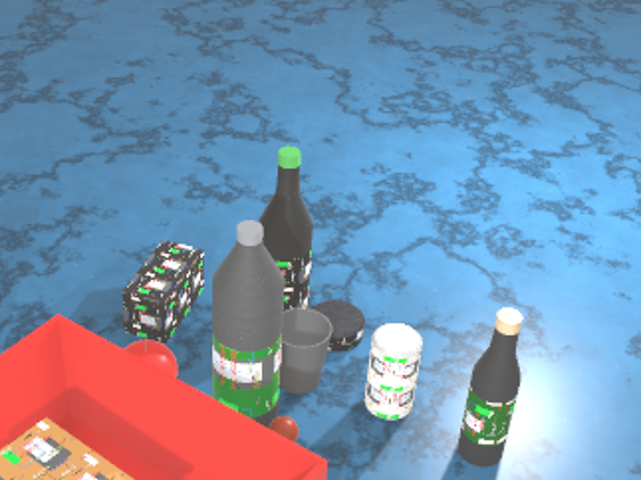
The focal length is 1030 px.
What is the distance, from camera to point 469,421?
130.9 centimetres

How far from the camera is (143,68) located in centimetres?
218.4

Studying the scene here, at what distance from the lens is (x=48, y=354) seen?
127.2 cm

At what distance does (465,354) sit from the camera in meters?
1.513

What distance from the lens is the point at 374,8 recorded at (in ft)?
8.237

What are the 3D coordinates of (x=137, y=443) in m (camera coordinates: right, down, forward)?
(-0.231, 0.257, 1.295)

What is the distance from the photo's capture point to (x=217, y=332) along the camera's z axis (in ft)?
4.144

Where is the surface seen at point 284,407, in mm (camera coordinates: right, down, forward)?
(-49, 229, 1401)

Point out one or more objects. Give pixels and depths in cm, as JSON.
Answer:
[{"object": "bottle", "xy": [493, 395], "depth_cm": 126.3}]

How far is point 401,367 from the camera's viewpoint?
1.334 m

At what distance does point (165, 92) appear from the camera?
210.5 centimetres

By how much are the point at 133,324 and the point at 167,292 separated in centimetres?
7.6

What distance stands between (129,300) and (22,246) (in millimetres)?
293
